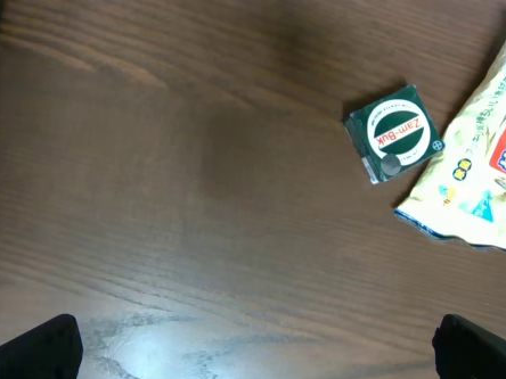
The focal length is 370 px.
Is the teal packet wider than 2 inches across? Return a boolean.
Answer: True
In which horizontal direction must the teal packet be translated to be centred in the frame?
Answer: Left
